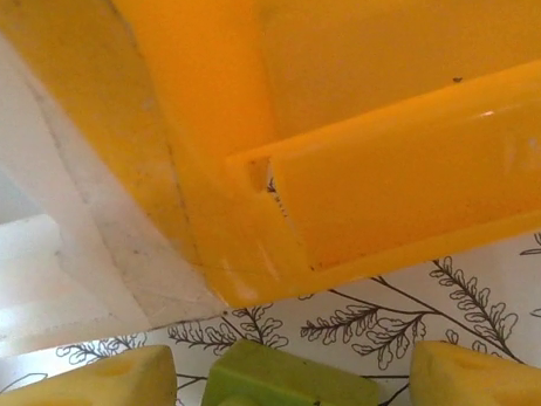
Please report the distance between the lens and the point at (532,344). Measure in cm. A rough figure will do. Approx. 9 cm
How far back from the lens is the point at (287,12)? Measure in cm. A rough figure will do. Approx. 10 cm
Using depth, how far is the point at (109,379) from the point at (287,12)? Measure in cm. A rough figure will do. Approx. 8 cm
